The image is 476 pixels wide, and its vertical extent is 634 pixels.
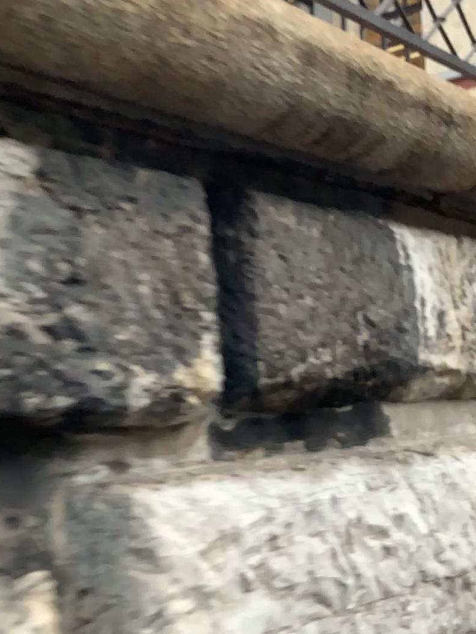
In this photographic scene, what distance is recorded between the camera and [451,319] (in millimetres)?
1845

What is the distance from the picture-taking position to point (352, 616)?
1.40 metres

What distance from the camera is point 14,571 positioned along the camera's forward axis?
1.03m

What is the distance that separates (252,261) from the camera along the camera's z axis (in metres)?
1.41

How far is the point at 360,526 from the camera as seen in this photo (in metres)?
1.46

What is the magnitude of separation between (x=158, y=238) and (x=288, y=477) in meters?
0.40

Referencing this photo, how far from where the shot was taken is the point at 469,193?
73.9 inches

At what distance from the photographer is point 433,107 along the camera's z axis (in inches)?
62.6

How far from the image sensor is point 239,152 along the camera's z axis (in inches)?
58.5

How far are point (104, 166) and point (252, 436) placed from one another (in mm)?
476

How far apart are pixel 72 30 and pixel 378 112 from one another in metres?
0.59

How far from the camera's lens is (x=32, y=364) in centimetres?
106

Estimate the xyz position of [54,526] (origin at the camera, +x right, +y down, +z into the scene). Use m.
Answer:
(-0.20, 0.23, 1.10)

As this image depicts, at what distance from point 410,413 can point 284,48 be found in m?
0.80

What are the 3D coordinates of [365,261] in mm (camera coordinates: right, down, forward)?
(214, -94, 1614)

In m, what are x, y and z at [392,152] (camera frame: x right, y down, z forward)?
(0.26, -0.27, 1.60)
